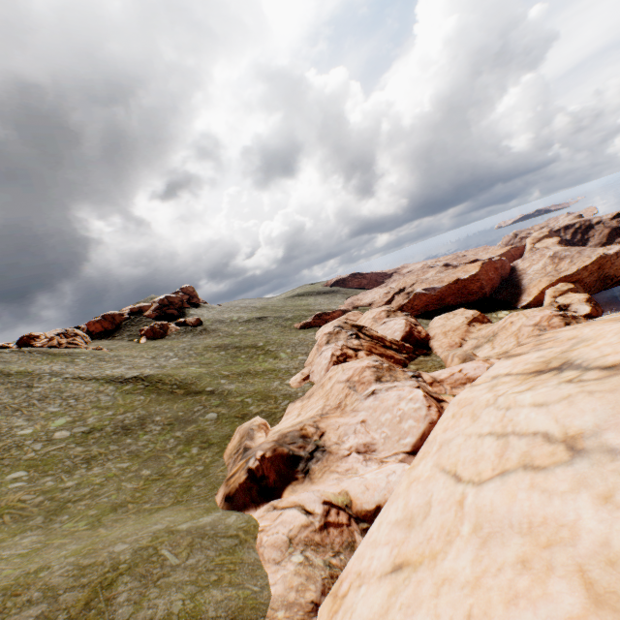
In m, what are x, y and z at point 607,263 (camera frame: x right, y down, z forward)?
(59.49, -9.19, 61.91)

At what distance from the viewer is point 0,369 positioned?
4159 cm

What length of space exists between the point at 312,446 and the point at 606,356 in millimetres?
21947

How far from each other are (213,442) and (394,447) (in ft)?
54.4

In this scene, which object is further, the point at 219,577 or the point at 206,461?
the point at 206,461

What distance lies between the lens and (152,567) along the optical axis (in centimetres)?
1326

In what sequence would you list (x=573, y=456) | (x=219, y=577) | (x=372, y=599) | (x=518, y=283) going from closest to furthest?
(x=573, y=456), (x=372, y=599), (x=219, y=577), (x=518, y=283)

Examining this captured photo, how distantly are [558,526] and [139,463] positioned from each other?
29.9 metres

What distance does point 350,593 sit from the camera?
361 cm

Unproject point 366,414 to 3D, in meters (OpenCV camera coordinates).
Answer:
(4.47, 8.21, 24.44)

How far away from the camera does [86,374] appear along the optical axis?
41594 mm

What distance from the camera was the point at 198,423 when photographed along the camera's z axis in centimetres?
3138

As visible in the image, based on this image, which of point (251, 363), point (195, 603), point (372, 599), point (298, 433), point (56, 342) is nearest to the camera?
point (372, 599)

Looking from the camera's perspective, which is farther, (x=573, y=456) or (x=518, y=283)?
(x=518, y=283)

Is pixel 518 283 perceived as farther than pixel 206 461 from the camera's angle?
Yes

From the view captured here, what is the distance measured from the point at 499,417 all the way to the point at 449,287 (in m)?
74.7

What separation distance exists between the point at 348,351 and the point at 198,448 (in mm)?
21197

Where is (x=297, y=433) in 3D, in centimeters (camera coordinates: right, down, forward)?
(-95, 965, 2422)

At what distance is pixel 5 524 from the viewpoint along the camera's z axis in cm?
1794

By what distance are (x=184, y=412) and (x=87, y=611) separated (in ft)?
75.4

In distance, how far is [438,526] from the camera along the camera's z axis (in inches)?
133

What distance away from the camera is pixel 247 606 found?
12.3m

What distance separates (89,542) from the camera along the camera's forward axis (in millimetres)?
15156
